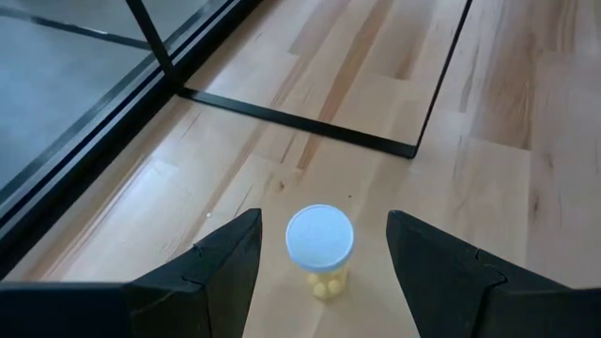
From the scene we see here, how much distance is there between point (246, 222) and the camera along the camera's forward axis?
0.091 metres

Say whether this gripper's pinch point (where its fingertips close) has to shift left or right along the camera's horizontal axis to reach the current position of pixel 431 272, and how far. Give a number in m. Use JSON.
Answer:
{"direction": "right", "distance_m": 0.023}

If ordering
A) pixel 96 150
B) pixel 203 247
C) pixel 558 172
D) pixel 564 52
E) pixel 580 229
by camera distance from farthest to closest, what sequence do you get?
pixel 564 52, pixel 96 150, pixel 558 172, pixel 580 229, pixel 203 247

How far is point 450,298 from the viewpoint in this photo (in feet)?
0.231

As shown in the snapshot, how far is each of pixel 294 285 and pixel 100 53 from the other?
6.048 ft

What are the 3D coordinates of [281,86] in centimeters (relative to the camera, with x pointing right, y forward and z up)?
(-1.8, 25.7, 7.1)

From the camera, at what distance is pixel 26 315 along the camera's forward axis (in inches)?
1.36

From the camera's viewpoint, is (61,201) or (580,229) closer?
(580,229)

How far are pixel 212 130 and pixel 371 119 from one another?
12.2cm

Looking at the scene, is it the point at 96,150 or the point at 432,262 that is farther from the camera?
the point at 96,150

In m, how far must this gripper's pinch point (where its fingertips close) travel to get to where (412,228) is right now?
0.030

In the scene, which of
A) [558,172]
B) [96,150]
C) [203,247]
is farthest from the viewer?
[96,150]

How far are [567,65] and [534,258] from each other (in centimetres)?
17.7

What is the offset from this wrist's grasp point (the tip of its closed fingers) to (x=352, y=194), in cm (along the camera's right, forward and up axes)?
(2.2, 8.3, 0.4)

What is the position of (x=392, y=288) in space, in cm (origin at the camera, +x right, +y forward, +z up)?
(4.8, 15.9, -6.2)

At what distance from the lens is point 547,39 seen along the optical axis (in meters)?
0.260

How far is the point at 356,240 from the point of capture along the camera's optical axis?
17.6 cm

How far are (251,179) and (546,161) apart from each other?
19.2 cm

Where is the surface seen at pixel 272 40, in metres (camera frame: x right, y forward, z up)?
(-0.029, 0.297, 0.128)

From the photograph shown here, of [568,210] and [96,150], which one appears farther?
[96,150]

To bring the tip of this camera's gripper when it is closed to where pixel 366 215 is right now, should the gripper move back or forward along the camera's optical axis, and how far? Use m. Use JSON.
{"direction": "forward", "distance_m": 0.075}

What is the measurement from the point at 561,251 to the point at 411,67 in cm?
16.8

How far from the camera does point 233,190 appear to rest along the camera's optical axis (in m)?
0.203

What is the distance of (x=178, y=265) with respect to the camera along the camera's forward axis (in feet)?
0.210

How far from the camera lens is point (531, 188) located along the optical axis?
0.603 feet

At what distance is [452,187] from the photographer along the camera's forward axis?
18.9cm

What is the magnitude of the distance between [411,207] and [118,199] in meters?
0.194
